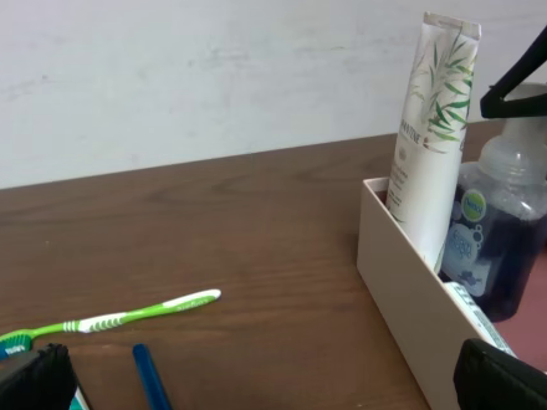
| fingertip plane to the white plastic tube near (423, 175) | 18 centimeters |
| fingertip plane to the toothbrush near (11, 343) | 17 centimeters |
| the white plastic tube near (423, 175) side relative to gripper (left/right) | right |
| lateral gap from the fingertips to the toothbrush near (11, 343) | left 19 centimeters |
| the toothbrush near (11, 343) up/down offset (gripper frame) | down 15 centimeters |
